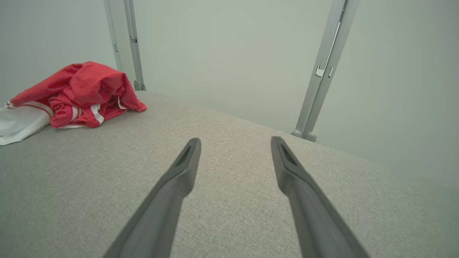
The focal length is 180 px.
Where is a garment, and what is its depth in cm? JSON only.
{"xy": [79, 93], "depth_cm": 33.9}
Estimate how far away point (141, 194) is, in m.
0.24
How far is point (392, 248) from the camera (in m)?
0.20
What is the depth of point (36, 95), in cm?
32.5
